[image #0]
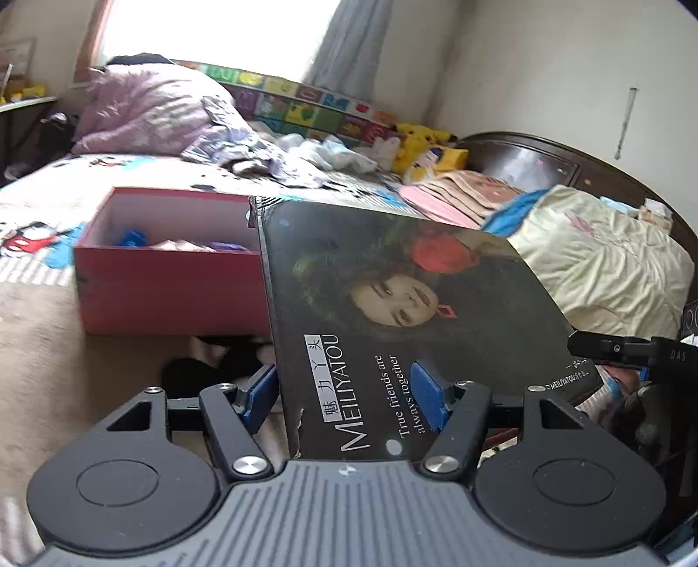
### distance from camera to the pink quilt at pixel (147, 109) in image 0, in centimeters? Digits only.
93.4

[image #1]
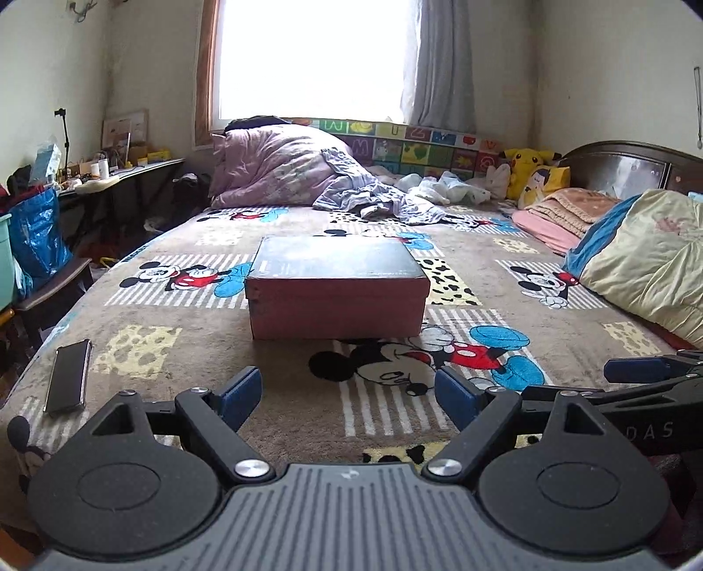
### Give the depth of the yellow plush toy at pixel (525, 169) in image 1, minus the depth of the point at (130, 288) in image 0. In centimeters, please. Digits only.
145.8

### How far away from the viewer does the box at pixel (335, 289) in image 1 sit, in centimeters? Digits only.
49.1

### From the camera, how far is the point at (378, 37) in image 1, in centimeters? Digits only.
159.6

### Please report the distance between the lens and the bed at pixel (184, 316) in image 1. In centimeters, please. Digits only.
55.3

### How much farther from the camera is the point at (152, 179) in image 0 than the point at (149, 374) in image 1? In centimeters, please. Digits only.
34.2

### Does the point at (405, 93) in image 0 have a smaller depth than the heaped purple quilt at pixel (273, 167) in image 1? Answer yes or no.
no

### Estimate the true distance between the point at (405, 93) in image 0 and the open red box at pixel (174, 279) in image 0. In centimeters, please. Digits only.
208.3

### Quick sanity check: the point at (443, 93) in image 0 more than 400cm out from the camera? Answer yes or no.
no

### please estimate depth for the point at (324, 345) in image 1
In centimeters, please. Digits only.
51.2

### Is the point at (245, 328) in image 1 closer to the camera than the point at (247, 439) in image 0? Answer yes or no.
no

